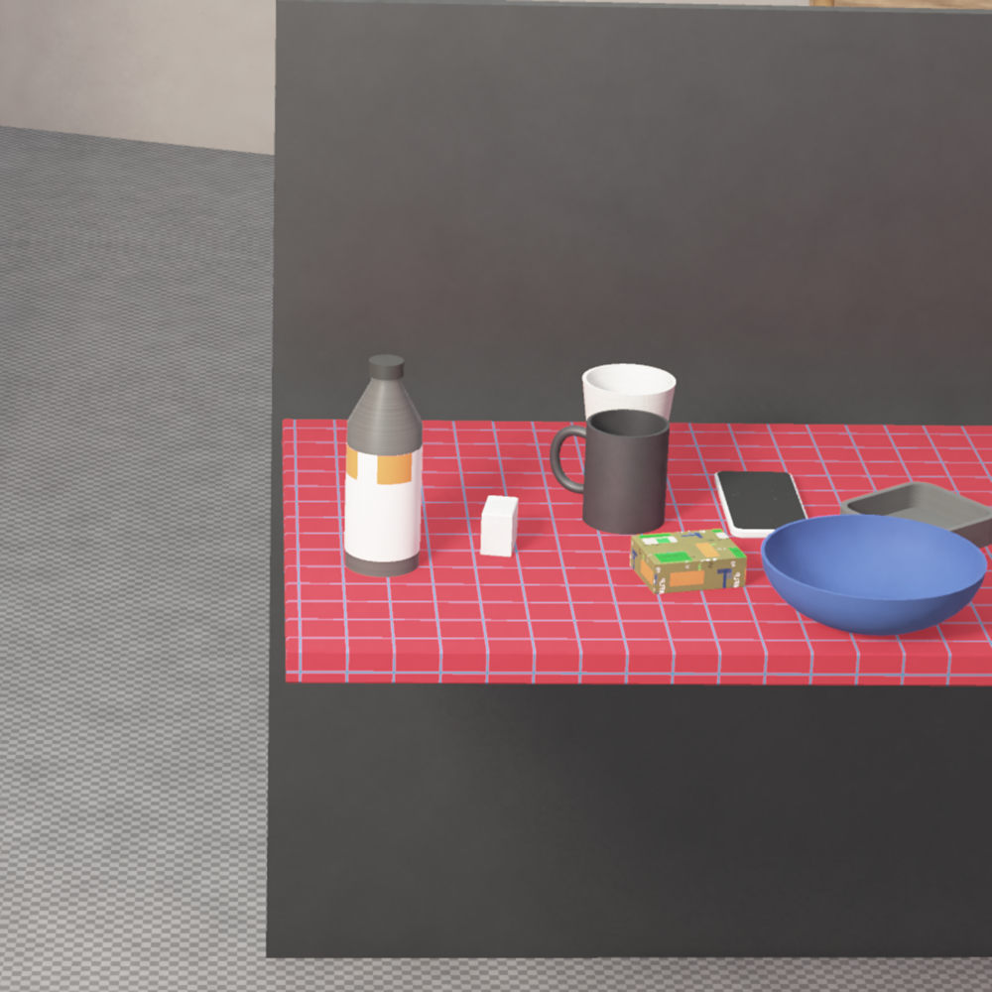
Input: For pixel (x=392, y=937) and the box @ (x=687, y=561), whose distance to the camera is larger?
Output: pixel (x=392, y=937)
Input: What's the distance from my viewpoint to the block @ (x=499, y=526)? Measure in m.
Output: 3.00
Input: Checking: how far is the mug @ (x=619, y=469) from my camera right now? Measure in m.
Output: 3.05
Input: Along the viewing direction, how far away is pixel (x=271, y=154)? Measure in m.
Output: 6.62
